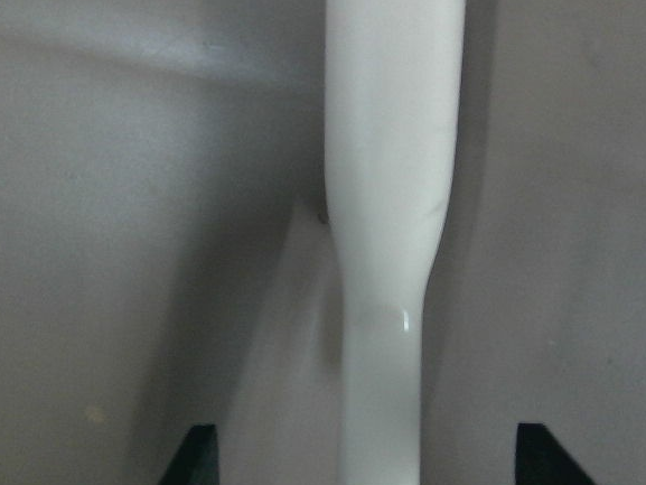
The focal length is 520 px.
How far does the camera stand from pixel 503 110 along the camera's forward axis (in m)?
0.195

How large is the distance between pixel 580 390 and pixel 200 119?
7.24 inches

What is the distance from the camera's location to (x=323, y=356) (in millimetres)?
209

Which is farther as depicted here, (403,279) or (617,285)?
(617,285)

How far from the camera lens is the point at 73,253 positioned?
0.696 feet

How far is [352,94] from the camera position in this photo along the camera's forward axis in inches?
5.72

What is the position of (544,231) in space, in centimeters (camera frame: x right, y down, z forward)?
(8.5, -0.4, 19.9)

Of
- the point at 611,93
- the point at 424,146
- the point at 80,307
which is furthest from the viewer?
the point at 80,307

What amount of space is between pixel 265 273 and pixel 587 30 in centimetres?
15.1

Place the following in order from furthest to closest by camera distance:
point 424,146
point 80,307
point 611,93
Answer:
point 80,307
point 611,93
point 424,146

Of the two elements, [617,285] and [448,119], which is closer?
[448,119]

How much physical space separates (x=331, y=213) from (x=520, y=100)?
9.4 cm

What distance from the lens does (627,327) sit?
0.201 m

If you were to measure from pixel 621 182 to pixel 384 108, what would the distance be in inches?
4.33

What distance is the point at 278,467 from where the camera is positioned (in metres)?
0.215

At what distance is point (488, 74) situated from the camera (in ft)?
0.638

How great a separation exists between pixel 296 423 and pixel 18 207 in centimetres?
14.3

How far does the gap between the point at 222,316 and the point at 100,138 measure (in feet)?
0.279

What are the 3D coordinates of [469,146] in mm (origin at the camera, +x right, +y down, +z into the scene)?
(56, -37, 197)

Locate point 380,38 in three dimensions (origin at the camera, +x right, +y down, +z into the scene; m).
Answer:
(0.016, -0.055, 0.142)

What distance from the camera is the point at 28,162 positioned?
0.209 meters

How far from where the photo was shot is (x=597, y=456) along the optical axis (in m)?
0.206

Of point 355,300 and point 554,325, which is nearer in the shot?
point 355,300
